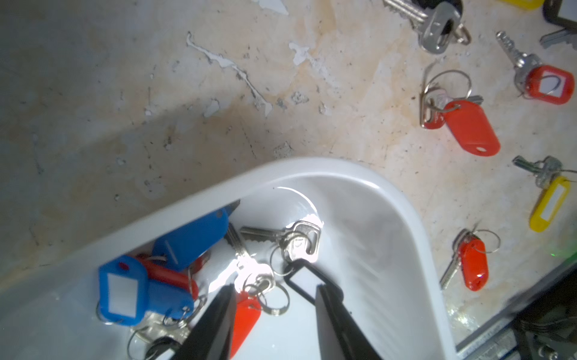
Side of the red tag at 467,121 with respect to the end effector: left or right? right
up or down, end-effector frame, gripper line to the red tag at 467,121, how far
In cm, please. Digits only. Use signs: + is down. -6.1
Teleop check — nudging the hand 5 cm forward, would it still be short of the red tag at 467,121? Yes.
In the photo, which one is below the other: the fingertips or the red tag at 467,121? The fingertips.
